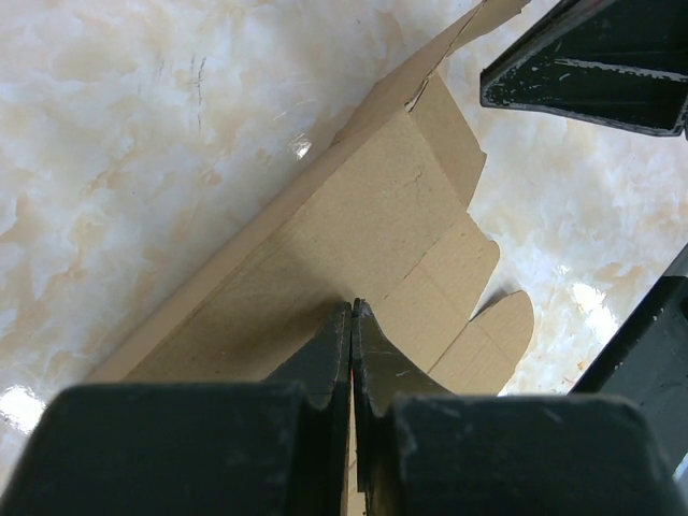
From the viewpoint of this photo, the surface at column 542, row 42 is 16.5 cm away.
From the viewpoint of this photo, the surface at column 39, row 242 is 18.6 cm away.
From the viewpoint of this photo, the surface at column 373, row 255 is 15.3 cm away.
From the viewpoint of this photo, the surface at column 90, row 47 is 18.9 cm away.
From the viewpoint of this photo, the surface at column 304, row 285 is 14.2 cm away.
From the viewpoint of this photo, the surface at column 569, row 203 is 29.9 cm away.
